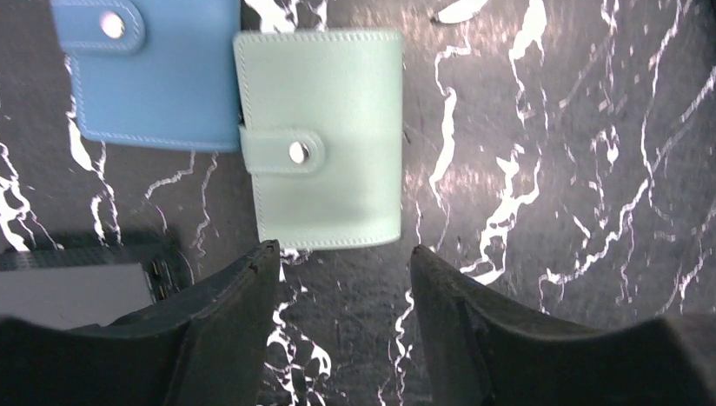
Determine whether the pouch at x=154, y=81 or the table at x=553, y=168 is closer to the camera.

The pouch

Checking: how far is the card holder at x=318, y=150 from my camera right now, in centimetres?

17.4 centimetres

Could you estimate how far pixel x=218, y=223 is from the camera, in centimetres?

21.7 centimetres

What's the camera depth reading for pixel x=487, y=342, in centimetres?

6.8 centimetres

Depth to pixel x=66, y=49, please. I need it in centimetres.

16.0 centimetres

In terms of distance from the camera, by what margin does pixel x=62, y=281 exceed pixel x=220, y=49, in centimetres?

3.6 centimetres

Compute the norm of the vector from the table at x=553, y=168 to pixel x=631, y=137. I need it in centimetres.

4.3 centimetres

